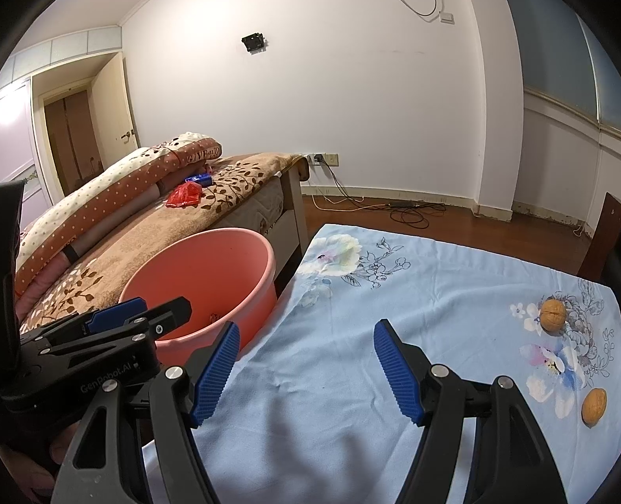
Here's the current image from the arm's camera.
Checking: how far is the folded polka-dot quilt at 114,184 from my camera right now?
46.2 cm
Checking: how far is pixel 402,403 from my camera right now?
6.6 cm
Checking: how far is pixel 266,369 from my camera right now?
19.3 cm
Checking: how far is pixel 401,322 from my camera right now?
22.3 cm
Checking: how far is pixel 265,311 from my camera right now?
24.9 cm
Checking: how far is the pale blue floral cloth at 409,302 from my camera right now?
24.3 cm
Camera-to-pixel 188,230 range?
47.6 cm
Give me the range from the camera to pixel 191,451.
3.9 cm
